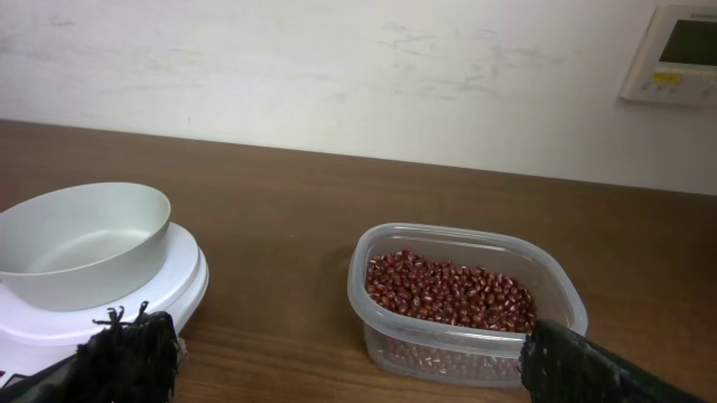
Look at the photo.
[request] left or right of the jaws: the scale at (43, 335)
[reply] I'm going with left.
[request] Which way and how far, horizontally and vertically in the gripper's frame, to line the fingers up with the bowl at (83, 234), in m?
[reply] Shift 0.236 m left and 0.085 m down.
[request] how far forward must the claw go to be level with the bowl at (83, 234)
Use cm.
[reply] 19.8 cm more.
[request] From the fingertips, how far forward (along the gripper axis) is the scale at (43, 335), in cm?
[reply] The scale at (43, 335) is 10.7 cm ahead.
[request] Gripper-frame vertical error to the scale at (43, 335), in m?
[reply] You'd move 0.109 m down.
